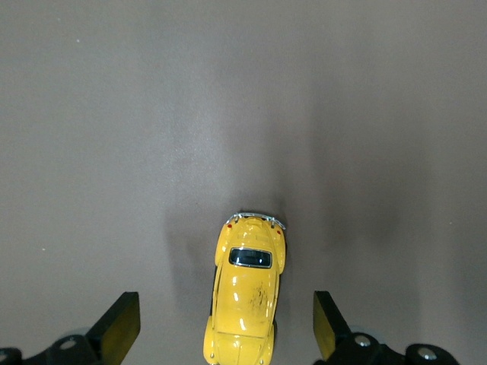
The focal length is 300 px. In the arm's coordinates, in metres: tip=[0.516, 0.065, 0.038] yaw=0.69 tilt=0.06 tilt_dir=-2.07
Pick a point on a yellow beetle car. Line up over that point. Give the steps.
Yellow beetle car: pixel (251, 246)
Where the gripper would land: (228, 292)
Offset right in the picture: about 0.013 m
Offset up in the picture: about 0.024 m
Picture right, in the arm's axes = (cos(yaw), sin(yaw)) = (cos(0.69), sin(0.69)) = (0.771, 0.637)
Picture up, in the arm's axes = (-sin(yaw), cos(yaw)) = (-0.637, 0.771)
Move = offset right * picture right + offset up * picture up = 0.013 * (0.771, 0.637) + 0.024 * (-0.637, 0.771) = (-0.005, 0.027) m
Goal = tip + move = (0.516, 0.065) + (-0.005, 0.027) = (0.511, 0.092) m
Length of the move = sqrt((-0.005)^2 + 0.027^2) = 0.027 m
Lined up before the move (within 0.02 m)? 0.027 >= 0.02, so no
